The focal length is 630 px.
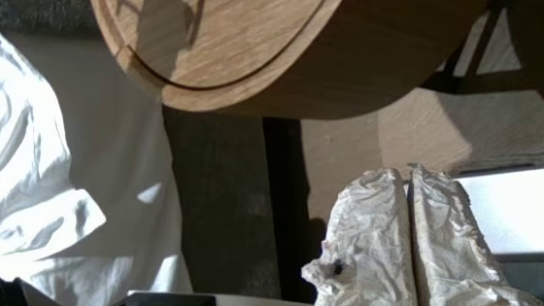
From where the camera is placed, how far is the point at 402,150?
1109 mm

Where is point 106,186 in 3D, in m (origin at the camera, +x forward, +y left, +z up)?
(0.944, 0.239, -0.050)

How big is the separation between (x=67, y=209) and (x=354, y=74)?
0.522m

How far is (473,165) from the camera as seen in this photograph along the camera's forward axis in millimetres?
993

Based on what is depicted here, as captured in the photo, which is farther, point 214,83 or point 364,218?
point 214,83

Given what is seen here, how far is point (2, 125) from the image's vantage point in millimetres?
868

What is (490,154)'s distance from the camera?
97.3cm

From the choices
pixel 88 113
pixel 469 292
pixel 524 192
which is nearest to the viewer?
pixel 469 292

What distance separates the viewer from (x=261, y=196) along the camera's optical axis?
1.164m

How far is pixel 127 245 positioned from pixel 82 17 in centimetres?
33.3

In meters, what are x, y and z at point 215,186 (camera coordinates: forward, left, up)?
(1.095, 0.096, -0.058)

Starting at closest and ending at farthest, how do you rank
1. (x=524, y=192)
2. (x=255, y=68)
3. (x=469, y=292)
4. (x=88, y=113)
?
1. (x=469, y=292)
2. (x=255, y=68)
3. (x=524, y=192)
4. (x=88, y=113)

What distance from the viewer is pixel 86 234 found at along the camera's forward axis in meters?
0.857

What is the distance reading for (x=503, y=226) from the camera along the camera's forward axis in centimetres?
70.1

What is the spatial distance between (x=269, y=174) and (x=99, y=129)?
1.146ft

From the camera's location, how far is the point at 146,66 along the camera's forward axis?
59.3 centimetres

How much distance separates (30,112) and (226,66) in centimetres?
47.5

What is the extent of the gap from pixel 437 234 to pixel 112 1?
590 millimetres

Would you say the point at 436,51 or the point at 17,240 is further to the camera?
the point at 17,240

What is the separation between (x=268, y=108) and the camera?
0.498 meters

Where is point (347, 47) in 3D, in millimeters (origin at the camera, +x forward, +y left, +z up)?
(441, -53, 73)

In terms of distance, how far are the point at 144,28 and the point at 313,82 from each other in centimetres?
20.0

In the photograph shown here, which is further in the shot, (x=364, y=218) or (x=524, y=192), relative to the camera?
(x=524, y=192)
